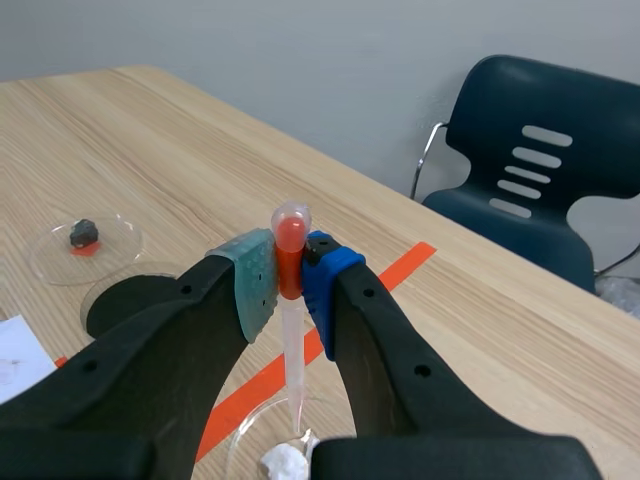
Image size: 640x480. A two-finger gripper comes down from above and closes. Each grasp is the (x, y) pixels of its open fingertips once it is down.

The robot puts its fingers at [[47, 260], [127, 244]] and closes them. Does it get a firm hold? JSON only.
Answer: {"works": false, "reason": "misses"}

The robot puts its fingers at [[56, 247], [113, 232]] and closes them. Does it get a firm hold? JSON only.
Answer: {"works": true}

